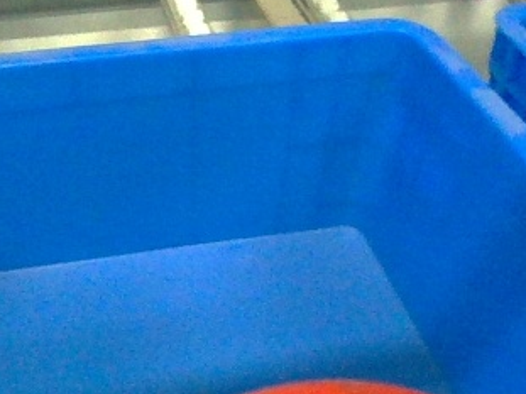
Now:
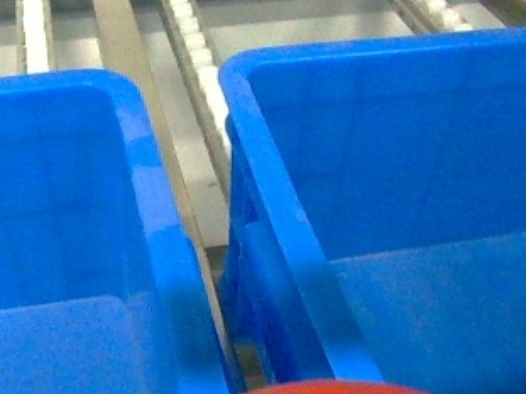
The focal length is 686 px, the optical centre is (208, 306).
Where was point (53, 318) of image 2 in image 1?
[304, 244]
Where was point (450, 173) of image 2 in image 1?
out of view
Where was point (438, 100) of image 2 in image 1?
out of view
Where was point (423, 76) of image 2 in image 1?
out of view
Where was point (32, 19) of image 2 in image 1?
out of view
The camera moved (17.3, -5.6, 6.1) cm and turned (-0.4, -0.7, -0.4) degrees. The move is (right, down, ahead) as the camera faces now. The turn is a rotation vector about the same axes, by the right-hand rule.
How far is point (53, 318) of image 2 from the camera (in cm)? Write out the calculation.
Same point in image 1: (304, 244)
Lens distortion: small
Corrected for the turn = (304, 244) rotated by (0.4, 0.7, 0.4) degrees = (313, 240)
Parallax in x = 313 − 53 = 260 px
Pixels from centre = 313 − 208 = 105 px
Depth = (focal length × move right − pixels from centre × move ahead) ÷ parallax = (686 × 17.3 − 105 × 6.1) ÷ 260 = (11867.8 − 640.5) ÷ 260 = 11227.3 ÷ 260 = 43.2 cm
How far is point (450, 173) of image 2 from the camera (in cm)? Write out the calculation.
Same point in image 1: out of view, so can't triangulate
Depth ≈ 43.6 cm
